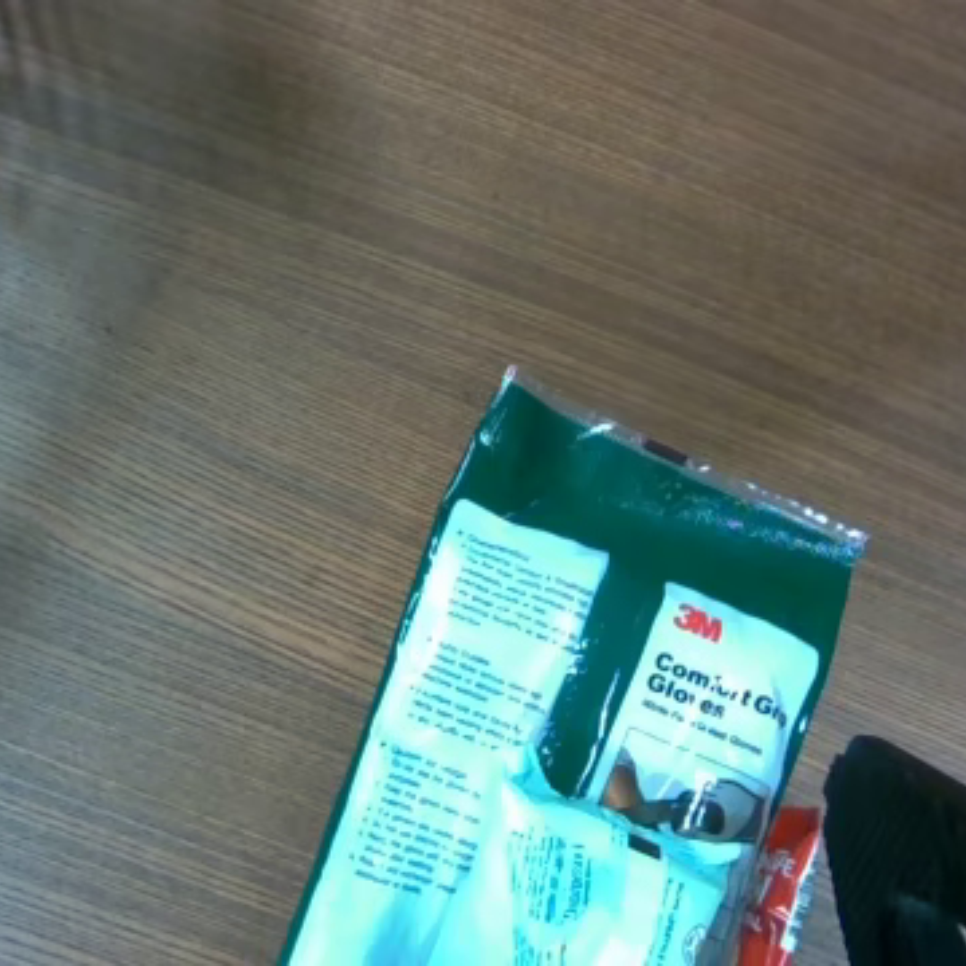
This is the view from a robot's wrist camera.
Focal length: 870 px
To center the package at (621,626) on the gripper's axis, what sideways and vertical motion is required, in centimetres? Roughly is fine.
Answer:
Right 8 cm and down 9 cm.
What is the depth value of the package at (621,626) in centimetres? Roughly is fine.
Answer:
~27 cm.
